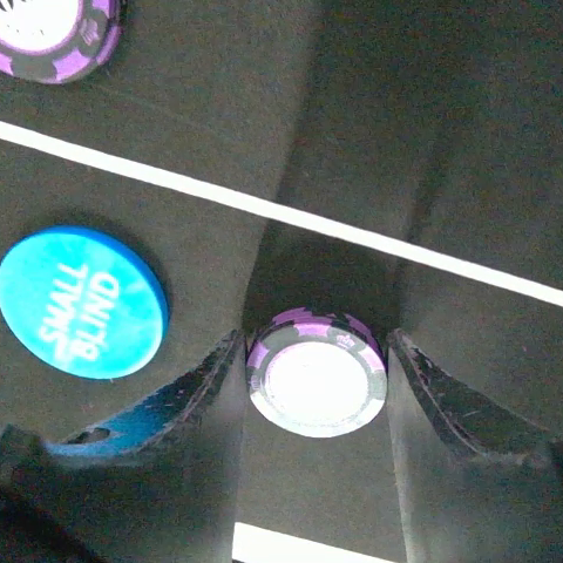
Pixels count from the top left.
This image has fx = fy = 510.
If the blue SMALL BLIND button @ <82, 302> and the purple-and-grey chip @ <317, 373> traded places in a tray, with the purple-and-grey chip @ <317, 373> moving to where the blue SMALL BLIND button @ <82, 302> is, which way in the image would the purple-and-grey chip @ <317, 373> move, left or right? left
If you number the objects in this photo along a horizontal line so that the blue SMALL BLIND button @ <82, 302> gets a smaller number than the purple-and-grey chip @ <317, 373>, do you start counting from the left or right? left
